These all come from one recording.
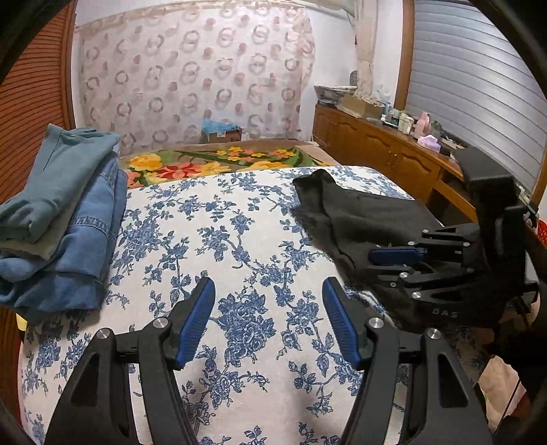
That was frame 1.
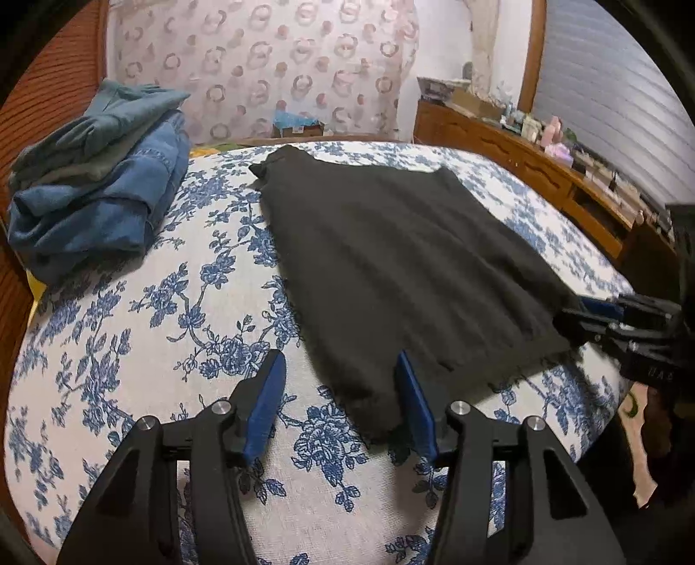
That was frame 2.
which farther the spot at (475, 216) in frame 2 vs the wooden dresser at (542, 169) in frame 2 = The wooden dresser at (542, 169) in frame 2.
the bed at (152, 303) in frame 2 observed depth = 14.8 cm.
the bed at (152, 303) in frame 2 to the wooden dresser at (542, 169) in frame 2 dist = 158.5 cm.
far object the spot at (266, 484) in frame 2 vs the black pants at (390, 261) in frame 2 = The black pants at (390, 261) in frame 2.
